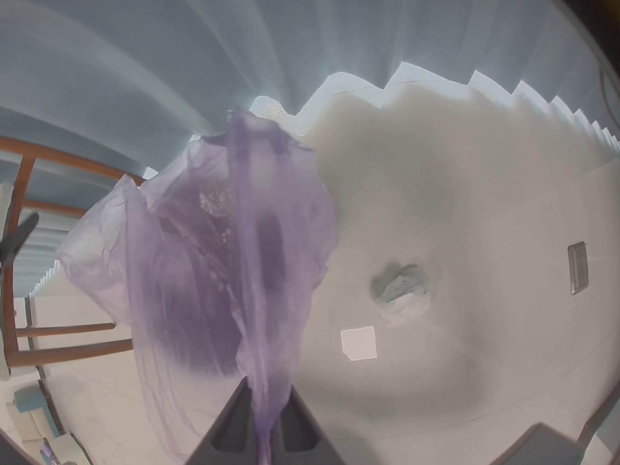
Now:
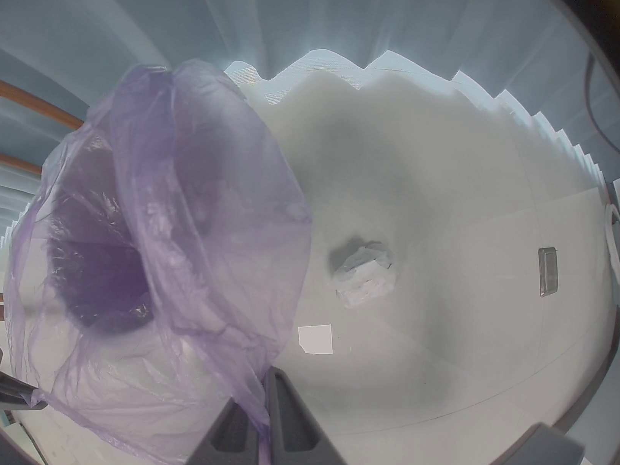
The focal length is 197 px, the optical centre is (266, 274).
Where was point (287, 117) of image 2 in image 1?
[316, 147]
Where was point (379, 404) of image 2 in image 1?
[420, 408]
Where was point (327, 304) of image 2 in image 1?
[371, 323]
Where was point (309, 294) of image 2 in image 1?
[354, 315]
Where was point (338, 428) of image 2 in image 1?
[383, 431]
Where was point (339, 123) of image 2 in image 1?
[366, 146]
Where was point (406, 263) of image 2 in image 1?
[441, 279]
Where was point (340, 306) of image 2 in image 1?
[383, 324]
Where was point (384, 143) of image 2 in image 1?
[412, 162]
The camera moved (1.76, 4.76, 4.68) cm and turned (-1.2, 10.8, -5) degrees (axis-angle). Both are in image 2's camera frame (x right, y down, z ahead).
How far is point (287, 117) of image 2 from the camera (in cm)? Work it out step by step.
Same point in image 1: (316, 147)
Lens distortion: too large to triangulate
Depth ≈ 34.5 cm
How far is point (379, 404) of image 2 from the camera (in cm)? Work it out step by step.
Same point in image 1: (420, 408)
Lens distortion: too large to triangulate
Depth ≈ 30.2 cm
